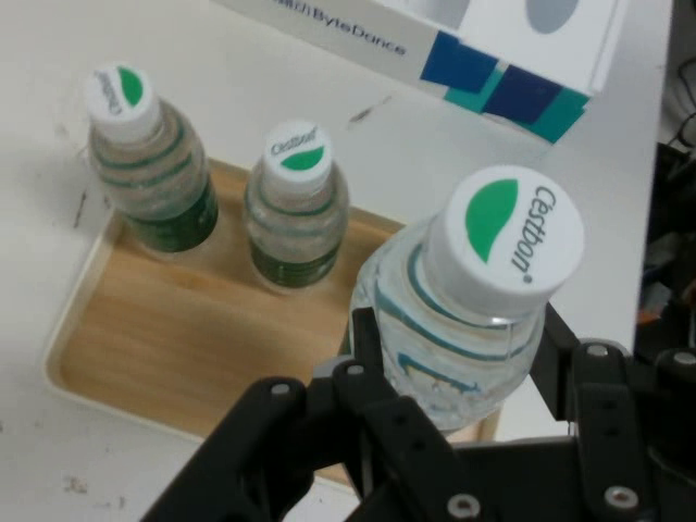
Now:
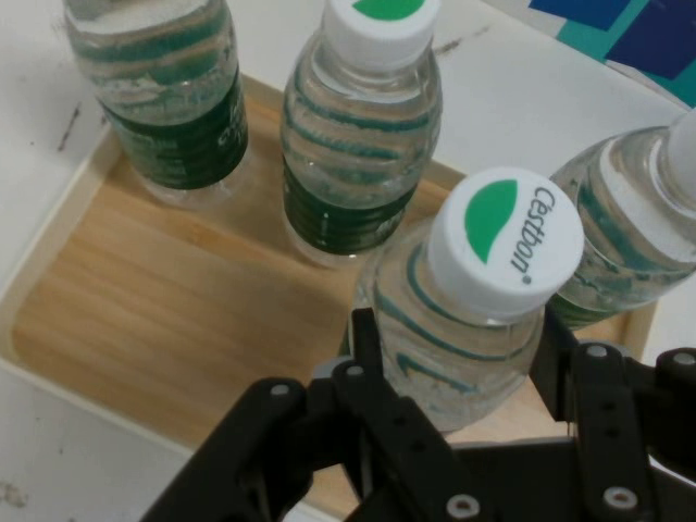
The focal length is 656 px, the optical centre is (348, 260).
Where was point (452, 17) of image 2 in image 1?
[364, 90]
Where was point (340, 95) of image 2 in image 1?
[278, 204]
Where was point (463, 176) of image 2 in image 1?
[381, 216]
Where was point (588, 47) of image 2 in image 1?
[468, 104]
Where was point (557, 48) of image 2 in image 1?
[445, 106]
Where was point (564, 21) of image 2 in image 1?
[447, 88]
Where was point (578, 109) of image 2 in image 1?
[464, 153]
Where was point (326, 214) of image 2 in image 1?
[280, 266]
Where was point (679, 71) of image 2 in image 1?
[535, 118]
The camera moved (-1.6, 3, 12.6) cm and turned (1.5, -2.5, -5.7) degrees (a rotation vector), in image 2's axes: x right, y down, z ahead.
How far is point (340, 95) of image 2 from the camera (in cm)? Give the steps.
Same point in image 1: (278, 204)
Lens distortion: small
Corrected for the turn = (278, 204) rotated by (-1.5, 2.5, 5.7) degrees = (312, 216)
Parallax in y = 216 − 95 = 121 px
Pixels from centre = 216 − 260 = -44 px
Depth = (focal length × move down − pixels from centre × move ahead) ÷ parallax = (656 × 3 − (-44) × 12.6) ÷ 121 = (1968 − (-554.4)) ÷ 121 = 2522.4 ÷ 121 = 20.8 cm
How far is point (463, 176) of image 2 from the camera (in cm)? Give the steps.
Same point in image 1: (381, 216)
Lens distortion: small
Corrected for the turn = (381, 216) rotated by (-1.5, 2.5, 5.7) degrees = (413, 238)
Parallax in y = 238 − 176 = 62 px
Pixels from centre = 238 − 260 = -22 px
Depth = (focal length × move down − pixels from centre × move ahead) ÷ parallax = (656 × 3 − (-22) × 12.6) ÷ 62 = (1968 − (-277.2)) ÷ 62 = 2245.2 ÷ 62 = 36.2 cm
